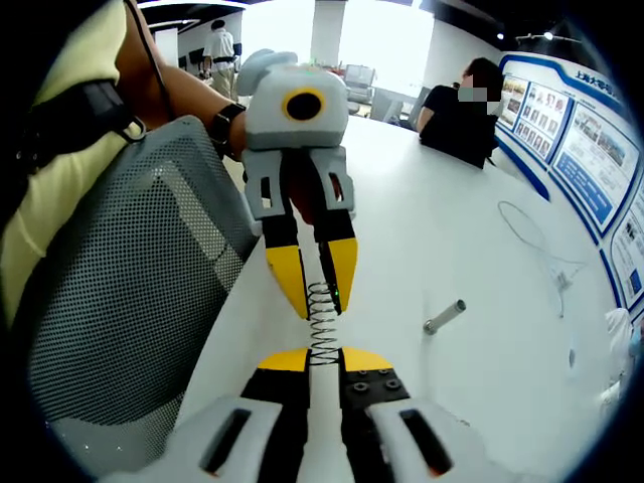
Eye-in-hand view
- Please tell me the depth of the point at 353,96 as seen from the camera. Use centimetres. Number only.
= 232.8
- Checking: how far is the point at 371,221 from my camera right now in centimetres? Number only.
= 28.2
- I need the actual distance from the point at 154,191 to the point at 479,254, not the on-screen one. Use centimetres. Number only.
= 41.5
